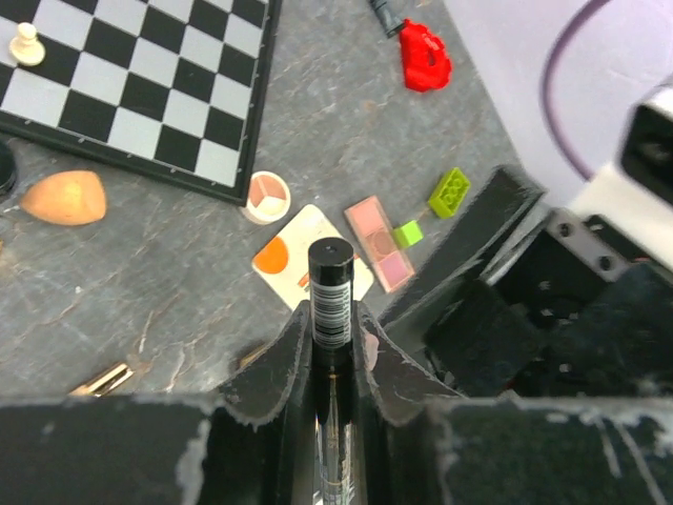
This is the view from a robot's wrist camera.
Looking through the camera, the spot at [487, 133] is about 689mm away.
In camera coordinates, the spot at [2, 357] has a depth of 312mm.
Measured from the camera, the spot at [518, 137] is 735mm away.
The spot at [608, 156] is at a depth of 656mm.
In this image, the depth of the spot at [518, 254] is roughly 198mm.
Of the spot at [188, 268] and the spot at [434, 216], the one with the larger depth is the spot at [434, 216].
